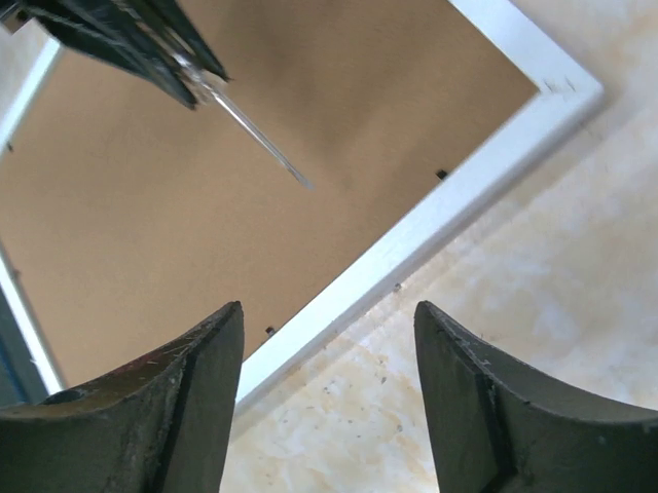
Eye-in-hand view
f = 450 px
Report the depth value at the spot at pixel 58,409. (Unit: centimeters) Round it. approximately 6 cm
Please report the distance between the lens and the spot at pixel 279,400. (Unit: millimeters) approximately 302 mm
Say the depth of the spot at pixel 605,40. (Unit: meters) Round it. approximately 0.21 m
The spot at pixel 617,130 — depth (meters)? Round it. approximately 0.21 m
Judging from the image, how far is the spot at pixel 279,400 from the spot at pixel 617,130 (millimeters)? approximately 253 mm
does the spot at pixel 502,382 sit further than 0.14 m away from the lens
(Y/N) N
